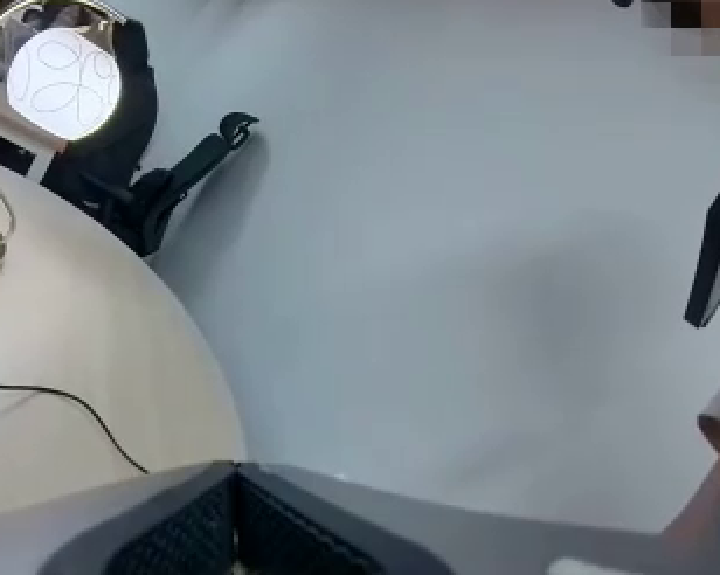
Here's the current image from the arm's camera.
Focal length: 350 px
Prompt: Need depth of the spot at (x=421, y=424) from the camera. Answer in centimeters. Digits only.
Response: 72.9

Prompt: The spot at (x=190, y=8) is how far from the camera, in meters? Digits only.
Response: 2.549

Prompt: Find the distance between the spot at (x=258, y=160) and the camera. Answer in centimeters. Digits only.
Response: 141.3

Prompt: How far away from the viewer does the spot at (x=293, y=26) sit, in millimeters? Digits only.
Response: 1765

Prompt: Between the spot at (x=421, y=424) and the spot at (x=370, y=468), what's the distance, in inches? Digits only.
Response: 5.7

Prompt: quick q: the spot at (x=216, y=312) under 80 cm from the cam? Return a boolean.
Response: False

